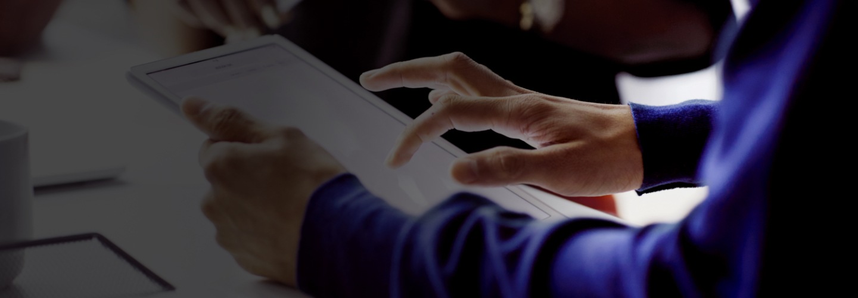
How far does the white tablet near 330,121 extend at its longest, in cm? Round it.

24 centimeters

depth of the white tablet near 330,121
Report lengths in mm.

427 millimeters

